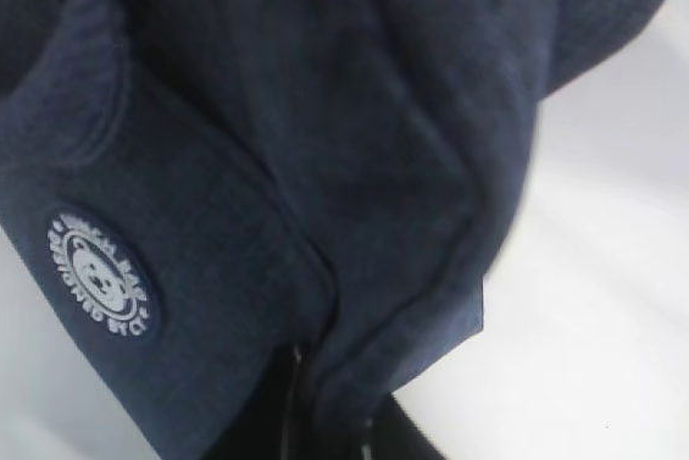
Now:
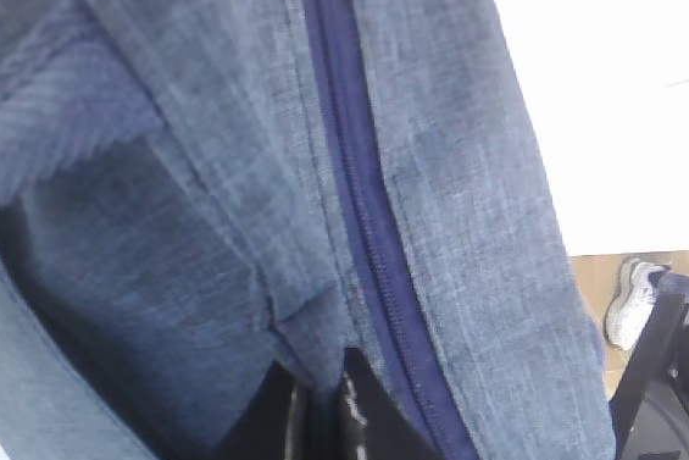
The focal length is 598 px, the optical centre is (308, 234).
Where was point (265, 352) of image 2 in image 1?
moved
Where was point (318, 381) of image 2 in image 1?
moved
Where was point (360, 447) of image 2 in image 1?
on the gripper
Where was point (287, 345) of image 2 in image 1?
moved
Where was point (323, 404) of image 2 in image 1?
moved
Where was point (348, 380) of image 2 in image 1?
on the gripper
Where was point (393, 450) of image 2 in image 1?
on the gripper
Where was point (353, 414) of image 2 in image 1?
on the gripper
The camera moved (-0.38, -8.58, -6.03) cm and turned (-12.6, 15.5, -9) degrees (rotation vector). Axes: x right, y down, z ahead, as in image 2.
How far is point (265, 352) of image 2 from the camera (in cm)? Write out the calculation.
Match in image 1: it moved, so can't triangulate
Estimated depth ~ 10.2 cm
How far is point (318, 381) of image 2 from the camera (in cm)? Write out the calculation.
Match in image 1: it moved, so can't triangulate
Estimated depth ~ 9.8 cm
